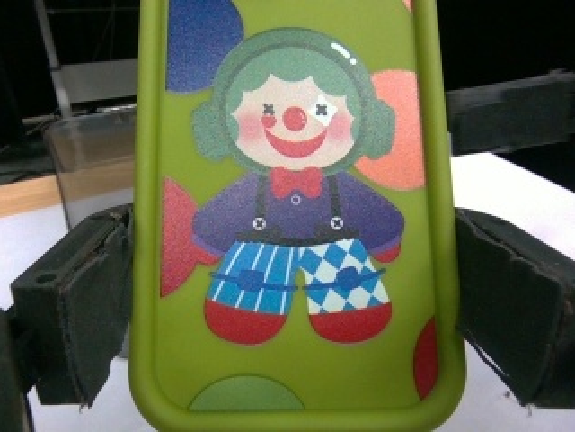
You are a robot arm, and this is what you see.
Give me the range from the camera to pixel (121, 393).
around 0.225m
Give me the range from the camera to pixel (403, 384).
around 0.085m
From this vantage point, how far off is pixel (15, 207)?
around 0.376m
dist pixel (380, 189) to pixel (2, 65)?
around 1.600m
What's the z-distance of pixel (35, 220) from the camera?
around 0.342m
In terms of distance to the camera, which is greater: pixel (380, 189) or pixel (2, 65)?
pixel (2, 65)
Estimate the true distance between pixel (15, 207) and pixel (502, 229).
around 0.435m
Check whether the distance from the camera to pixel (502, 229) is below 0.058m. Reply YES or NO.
NO
